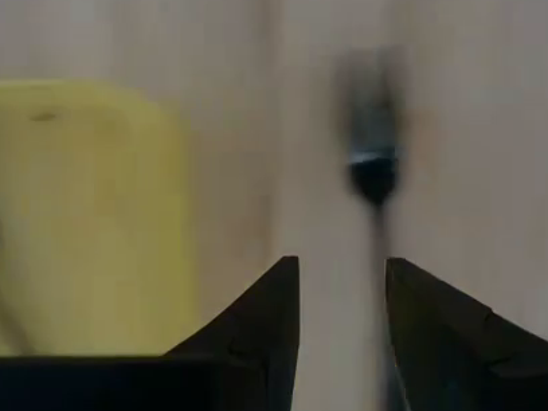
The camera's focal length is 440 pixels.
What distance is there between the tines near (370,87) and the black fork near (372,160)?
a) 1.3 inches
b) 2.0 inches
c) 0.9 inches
a
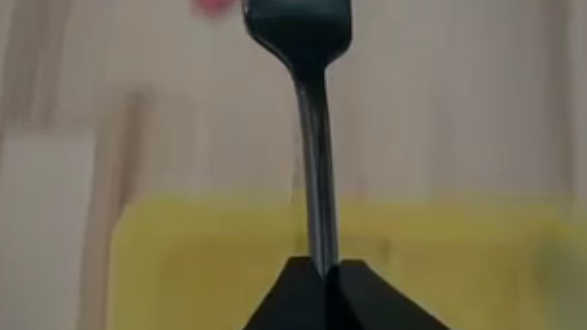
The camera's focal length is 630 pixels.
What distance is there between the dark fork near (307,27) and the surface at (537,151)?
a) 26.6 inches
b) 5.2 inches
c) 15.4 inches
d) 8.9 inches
d
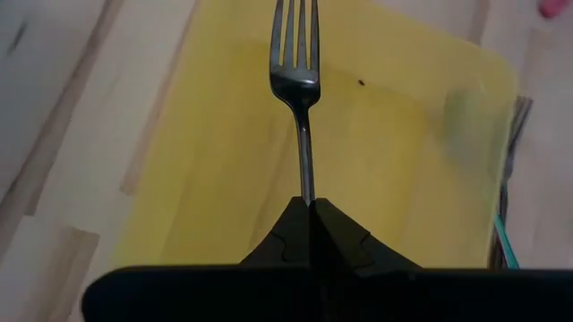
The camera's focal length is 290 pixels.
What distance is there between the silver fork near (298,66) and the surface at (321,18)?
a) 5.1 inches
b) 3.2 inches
a
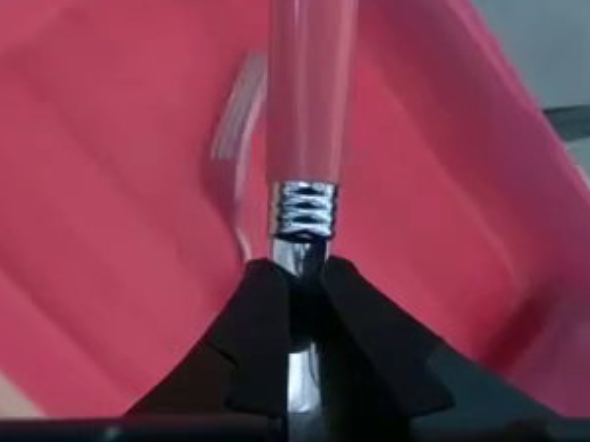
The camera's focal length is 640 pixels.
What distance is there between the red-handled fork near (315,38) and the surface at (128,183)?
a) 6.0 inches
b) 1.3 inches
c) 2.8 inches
a
